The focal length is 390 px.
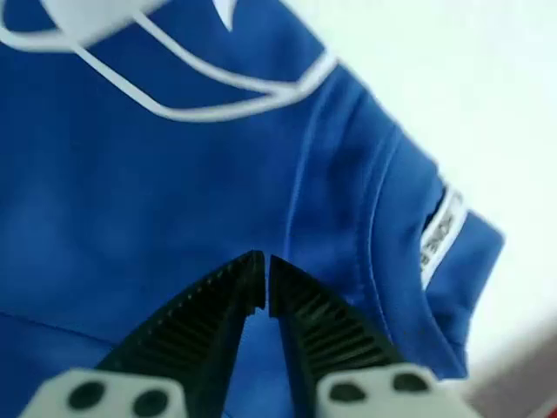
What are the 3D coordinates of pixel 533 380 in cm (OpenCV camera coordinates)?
(11.4, 7.7, 17.3)

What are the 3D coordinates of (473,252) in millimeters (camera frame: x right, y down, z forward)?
(78, 19, 156)

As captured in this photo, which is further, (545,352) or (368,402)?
(545,352)

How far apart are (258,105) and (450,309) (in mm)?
103

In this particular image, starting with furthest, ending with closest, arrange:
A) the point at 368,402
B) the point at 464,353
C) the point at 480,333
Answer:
1. the point at 480,333
2. the point at 464,353
3. the point at 368,402

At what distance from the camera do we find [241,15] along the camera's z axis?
134 millimetres

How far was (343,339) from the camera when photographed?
9.1 cm

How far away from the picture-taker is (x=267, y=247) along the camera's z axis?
0.150 m

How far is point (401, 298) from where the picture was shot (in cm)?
14.6

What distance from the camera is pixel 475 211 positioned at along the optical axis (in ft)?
0.522

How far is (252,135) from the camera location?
14.3 cm

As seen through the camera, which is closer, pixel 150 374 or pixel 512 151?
pixel 150 374

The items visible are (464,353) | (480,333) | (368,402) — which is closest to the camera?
(368,402)

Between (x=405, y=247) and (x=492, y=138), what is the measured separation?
0.190 feet

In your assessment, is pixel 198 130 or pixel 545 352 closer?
pixel 198 130

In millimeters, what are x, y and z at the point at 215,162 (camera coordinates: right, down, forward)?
(-21, -15, 143)

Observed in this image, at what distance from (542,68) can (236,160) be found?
129 millimetres

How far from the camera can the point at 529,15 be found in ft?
0.513

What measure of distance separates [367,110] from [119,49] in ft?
0.289

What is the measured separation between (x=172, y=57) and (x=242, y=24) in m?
0.026

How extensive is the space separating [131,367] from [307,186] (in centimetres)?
9.0

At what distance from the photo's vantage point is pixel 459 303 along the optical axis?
150 mm

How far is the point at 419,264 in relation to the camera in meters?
0.148
